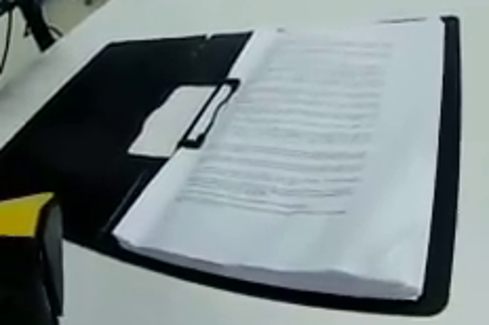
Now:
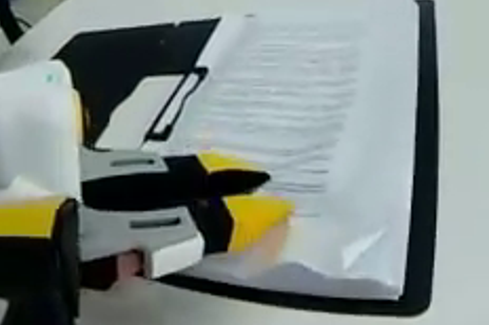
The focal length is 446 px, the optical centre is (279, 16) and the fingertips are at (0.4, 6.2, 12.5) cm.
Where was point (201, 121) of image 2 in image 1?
[233, 128]
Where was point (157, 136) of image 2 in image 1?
[190, 143]
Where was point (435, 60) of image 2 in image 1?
[459, 74]
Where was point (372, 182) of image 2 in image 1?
[395, 187]
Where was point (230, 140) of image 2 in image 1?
[260, 146]
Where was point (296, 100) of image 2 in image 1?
[324, 109]
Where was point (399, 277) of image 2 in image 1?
[419, 278]
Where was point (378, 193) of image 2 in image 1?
[401, 197]
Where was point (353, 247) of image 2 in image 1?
[376, 249]
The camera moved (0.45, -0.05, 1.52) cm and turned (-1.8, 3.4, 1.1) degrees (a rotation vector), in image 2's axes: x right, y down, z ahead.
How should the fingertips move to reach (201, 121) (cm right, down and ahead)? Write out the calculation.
Same point in image 1: (233, 128)
Lens distortion: small
With the camera's turn undone = (233, 128) rotated by (1.8, -3.4, -1.1) degrees = (209, 115)
Shift in x = 209 - 201 = 8 px, too small to triangulate
Depth by eye ≈ 34.9 cm
Right of the camera ≈ -6.3 cm
Down from the camera ≈ 8.5 cm
Offset = (right, down, depth) - fingertips = (-6.3, 8.5, 34.9) - (0.4, 6.2, 12.5) = (-6.7, 2.3, 22.4) cm
Would closing now pinch that exact spot? no
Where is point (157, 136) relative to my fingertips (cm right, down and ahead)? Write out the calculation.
Same point in image 1: (190, 143)
Lens distortion: small
With the camera's turn undone = (190, 143) rotated by (1.8, -3.4, -1.1) degrees = (165, 132)
Shift in x = 165 - 157 = 8 px, too small to triangulate
Depth by eye ≈ 34.8 cm
Right of the camera ≈ -10.0 cm
Down from the camera ≈ 9.9 cm
Offset = (right, down, depth) - fingertips = (-10.0, 9.9, 34.8) - (0.4, 6.2, 12.5) = (-10.4, 3.7, 22.3) cm
Would closing now pinch that exact spot? no
